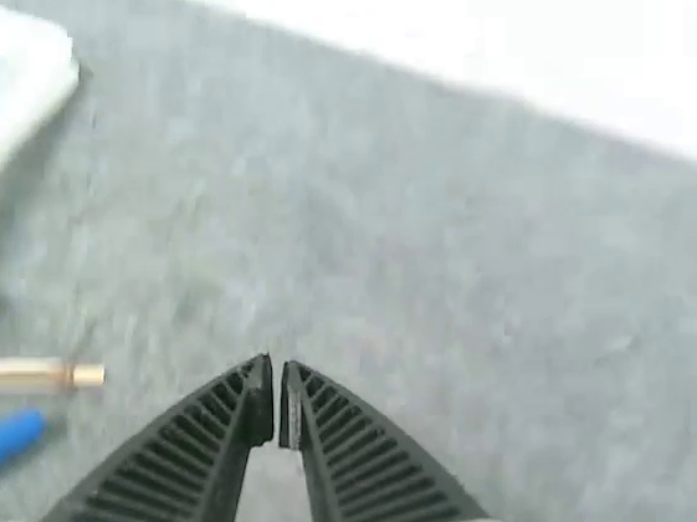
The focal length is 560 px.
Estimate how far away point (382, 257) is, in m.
0.296
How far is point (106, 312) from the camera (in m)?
0.242
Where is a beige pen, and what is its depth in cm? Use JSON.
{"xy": [6, 375], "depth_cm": 21.8}
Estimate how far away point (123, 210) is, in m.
0.279
